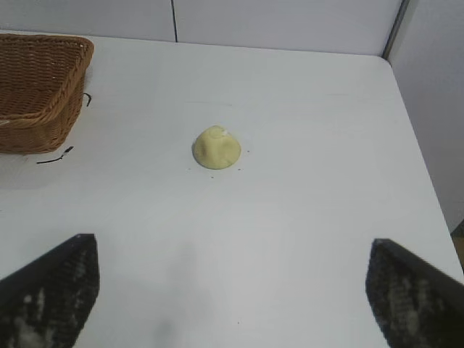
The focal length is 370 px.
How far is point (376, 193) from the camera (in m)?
0.454
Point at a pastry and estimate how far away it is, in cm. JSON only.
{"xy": [215, 147], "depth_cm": 46.1}
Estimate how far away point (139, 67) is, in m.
0.646
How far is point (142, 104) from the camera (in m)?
0.572
